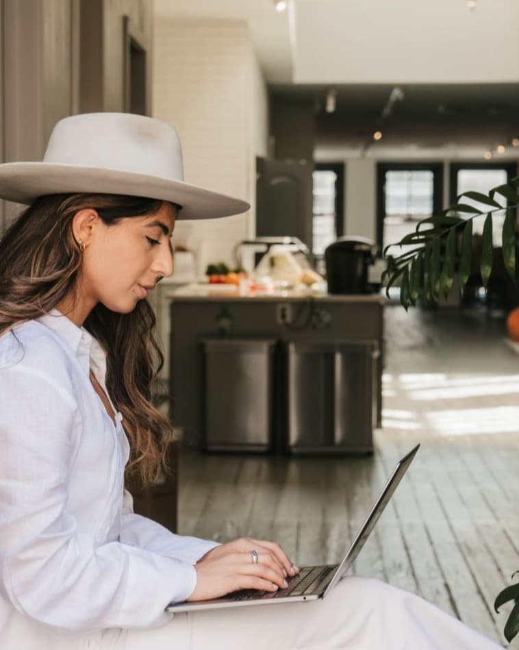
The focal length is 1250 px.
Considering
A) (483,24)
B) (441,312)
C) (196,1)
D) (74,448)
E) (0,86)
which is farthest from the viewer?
(441,312)

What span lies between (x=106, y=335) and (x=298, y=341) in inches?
227

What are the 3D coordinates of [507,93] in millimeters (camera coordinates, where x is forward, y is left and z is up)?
(16845, -3318, 3100)

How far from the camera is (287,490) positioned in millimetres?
6553

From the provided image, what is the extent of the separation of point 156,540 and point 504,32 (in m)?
13.1

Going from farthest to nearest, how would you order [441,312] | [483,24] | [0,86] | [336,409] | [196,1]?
[441,312]
[483,24]
[196,1]
[336,409]
[0,86]

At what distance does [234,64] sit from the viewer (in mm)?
11545

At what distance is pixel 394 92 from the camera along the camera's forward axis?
16.7 m

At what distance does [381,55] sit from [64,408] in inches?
518

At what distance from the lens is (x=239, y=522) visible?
5.76m

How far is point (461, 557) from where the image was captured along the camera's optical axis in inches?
197

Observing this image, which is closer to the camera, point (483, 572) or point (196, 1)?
point (483, 572)

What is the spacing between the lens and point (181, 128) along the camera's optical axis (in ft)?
37.9

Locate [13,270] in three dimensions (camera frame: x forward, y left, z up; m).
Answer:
(2.03, 0.40, 0.09)

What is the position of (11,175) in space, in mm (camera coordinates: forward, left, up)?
(1964, 388, 234)

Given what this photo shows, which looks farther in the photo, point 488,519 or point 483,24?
point 483,24

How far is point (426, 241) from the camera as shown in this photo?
2674 millimetres

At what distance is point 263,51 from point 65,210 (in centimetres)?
1131

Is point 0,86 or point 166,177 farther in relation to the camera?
point 0,86

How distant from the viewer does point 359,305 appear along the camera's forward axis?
8148 mm

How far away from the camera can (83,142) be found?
6.63 feet

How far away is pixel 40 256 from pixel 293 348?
5.70 m

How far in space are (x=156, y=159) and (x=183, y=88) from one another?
9.71 metres
